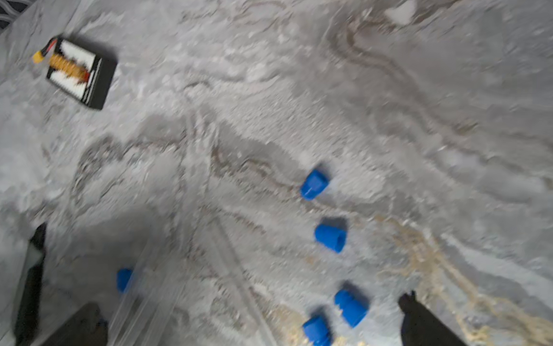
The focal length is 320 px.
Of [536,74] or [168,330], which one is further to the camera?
[168,330]

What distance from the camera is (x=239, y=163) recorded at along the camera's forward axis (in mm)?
301

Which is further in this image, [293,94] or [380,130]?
[293,94]

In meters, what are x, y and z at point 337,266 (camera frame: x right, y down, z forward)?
(0.045, 0.063, 0.251)

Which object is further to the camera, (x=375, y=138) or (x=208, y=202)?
(x=208, y=202)

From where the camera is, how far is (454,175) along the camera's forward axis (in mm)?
217

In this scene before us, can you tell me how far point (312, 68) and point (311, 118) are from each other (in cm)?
4.1

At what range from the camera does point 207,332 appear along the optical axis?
30.4 centimetres

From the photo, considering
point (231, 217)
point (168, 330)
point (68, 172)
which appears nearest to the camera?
point (231, 217)

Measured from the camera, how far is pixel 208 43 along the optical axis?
334 mm

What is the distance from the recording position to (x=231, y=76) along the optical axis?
314 mm

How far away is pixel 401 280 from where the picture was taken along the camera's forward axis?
0.229 m

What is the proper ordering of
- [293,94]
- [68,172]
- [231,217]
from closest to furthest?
[293,94]
[231,217]
[68,172]

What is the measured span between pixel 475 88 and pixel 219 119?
0.214 meters

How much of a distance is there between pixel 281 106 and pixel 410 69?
106 millimetres

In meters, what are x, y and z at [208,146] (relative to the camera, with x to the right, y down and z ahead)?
(-0.070, -0.026, 0.321)

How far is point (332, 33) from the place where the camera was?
0.265 m

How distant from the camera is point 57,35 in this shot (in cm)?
49.8

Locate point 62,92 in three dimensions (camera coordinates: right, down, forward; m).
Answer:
(-0.332, -0.117, 0.471)

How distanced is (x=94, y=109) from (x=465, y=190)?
1.380ft

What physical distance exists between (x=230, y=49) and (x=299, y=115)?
4.20 inches

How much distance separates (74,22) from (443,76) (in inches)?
20.80

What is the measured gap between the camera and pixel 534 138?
19.8 cm
